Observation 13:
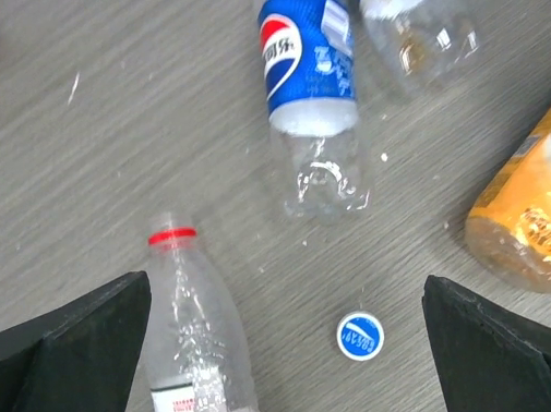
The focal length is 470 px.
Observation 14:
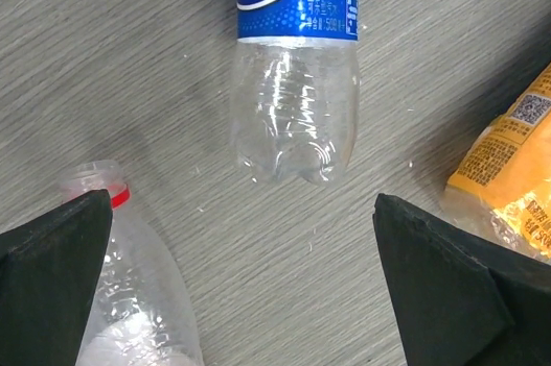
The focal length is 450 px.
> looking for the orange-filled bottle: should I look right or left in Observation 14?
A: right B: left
A
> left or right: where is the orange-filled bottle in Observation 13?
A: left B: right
B
